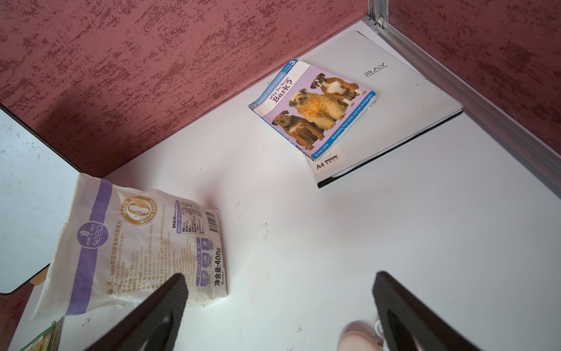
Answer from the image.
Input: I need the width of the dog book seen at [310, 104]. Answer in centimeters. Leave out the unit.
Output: 15.2
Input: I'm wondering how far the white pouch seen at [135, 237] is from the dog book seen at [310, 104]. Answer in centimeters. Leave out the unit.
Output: 35.0
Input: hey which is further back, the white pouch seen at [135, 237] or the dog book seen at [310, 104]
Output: dog book
